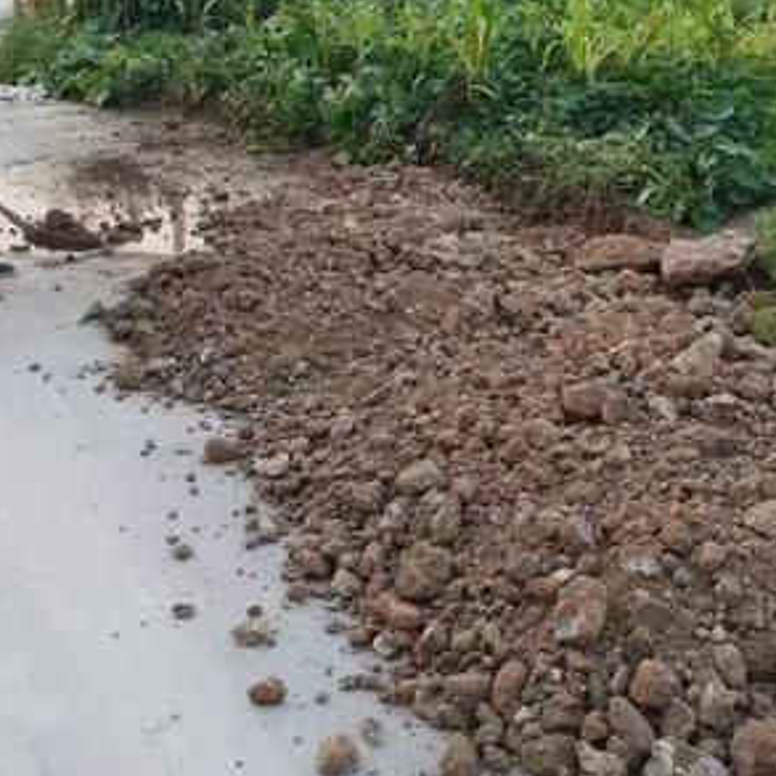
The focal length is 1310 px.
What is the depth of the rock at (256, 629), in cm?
276.4
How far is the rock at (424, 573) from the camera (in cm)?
280.7
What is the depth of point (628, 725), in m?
2.33
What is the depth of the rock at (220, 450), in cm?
354.9
